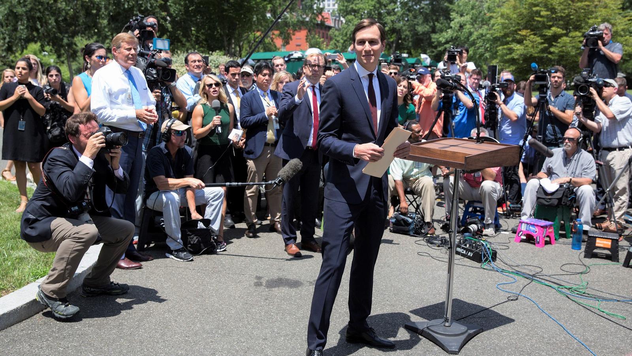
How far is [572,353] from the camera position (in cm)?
407

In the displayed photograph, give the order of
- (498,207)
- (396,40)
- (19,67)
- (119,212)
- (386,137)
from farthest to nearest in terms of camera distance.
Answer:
(396,40), (498,207), (19,67), (119,212), (386,137)

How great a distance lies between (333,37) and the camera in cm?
6825

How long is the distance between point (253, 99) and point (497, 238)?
382 cm

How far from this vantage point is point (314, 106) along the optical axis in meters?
6.70

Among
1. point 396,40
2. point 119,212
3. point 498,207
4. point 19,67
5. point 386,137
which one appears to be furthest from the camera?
point 396,40

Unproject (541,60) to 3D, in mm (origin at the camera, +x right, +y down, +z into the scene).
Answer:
(11319, -5883, 28234)

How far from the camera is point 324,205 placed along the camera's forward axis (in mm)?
3895

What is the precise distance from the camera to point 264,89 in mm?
7770

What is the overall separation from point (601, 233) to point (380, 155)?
4.63 metres

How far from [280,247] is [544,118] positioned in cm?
495

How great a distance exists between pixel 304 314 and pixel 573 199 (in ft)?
16.2

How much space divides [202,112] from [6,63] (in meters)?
30.3

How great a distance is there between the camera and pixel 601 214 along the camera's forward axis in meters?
9.02

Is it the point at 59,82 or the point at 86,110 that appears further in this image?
the point at 59,82

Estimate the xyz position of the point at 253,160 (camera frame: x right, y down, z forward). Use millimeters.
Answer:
(-844, -237, 7582)

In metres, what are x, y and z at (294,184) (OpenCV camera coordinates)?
(-0.25, 0.08, 6.70)

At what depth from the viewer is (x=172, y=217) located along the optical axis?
633 centimetres

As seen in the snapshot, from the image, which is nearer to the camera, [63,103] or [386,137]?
[386,137]

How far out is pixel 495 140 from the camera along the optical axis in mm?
5016

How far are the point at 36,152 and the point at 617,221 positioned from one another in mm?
8339

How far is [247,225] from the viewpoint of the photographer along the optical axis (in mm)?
7461

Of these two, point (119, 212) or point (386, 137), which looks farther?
point (119, 212)
